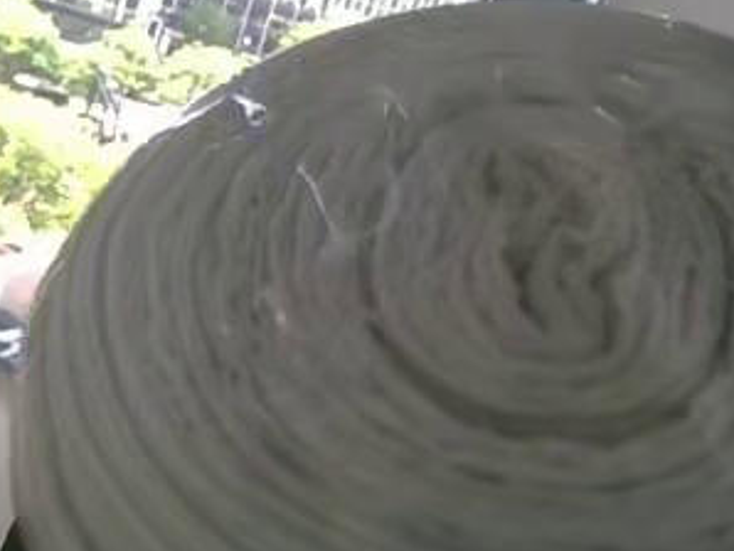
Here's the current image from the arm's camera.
In this image, the depth of point 602,15 is roughly 7.7 cm.
Measured from the camera, point 577,488 is 6.5 cm away.
The distance from point 567,439 to point 602,15 is 3.4 cm.
